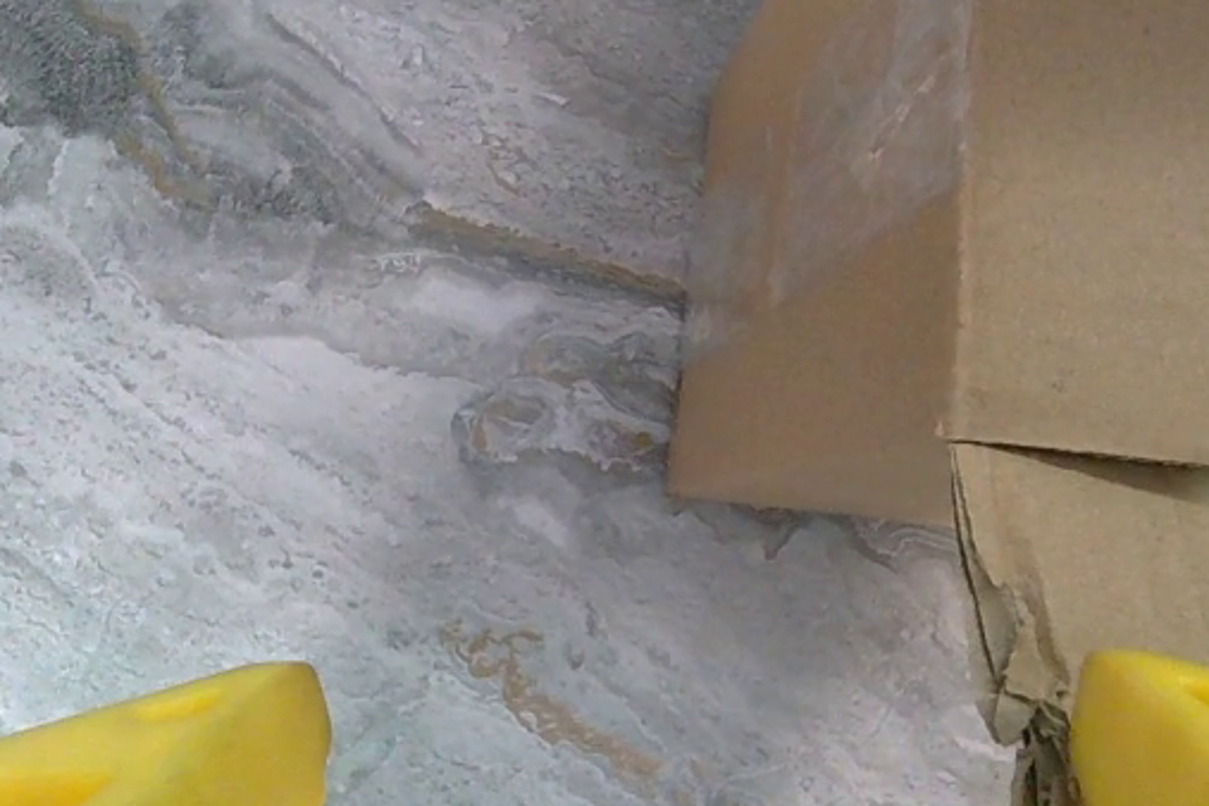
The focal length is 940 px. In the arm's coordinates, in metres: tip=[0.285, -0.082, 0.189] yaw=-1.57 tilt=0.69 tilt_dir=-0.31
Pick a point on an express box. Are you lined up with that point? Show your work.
Express box: pixel (1100, 141)
Spot straight below the gripper: (540, 607)
Error right in the image ≈ 0.054 m
Error up in the image ≈ 0.067 m
Image right, in the arm's axes = (cos(yaw), sin(yaw)) = (cos(-1.57), sin(-1.57)) = (0.001, -1.000)
Image up, in the arm's axes = (-sin(yaw), cos(yaw)) = (1.000, 0.001)
Move = error right × image right + error up × image up = 0.054 × (0.001, -1.000) + 0.067 × (1.000, 0.001) = (0.067, -0.054) m
Target = tip + move = (0.285, -0.082) + (0.067, -0.054) = (0.352, -0.136) m
Length of the move = √(0.067² + (-0.054)²) = 0.086 m
Lined up (within 0.02 m)? 0.086 ≥ 0.02, so no
